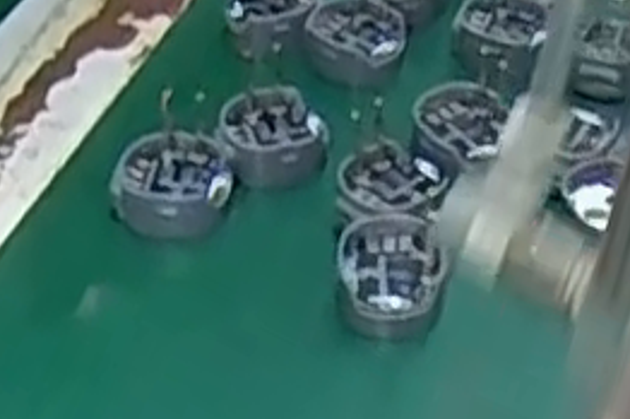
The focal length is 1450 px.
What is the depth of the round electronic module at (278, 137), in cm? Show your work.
Edge pixels: (214, 133), (328, 133)
Real span: about 3.0 cm
Apparent span = 328 - 214 = 114 px
Depth = focal length * real span / apparent span = 1450 * 3.0 / 114 = 38.2 cm
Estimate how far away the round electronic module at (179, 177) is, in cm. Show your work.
Edge pixels: (108, 184), (234, 184)
Real span: about 3.2 cm
Apparent span = 234 - 108 = 126 px
Depth = focal length * real span / apparent span = 1450 * 3.2 / 126 = 36.8 cm
